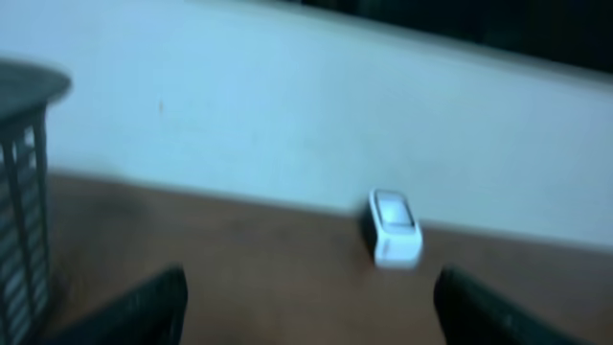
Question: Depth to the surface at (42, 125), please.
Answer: It's roughly 276 millimetres from the lens.

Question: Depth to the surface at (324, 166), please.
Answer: It's roughly 647 millimetres from the lens.

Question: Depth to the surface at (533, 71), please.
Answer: It's roughly 576 millimetres from the lens.

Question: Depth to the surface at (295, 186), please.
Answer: It's roughly 666 millimetres from the lens.

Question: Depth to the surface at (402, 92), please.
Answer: It's roughly 583 millimetres from the lens.

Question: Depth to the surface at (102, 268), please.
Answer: It's roughly 429 millimetres from the lens.

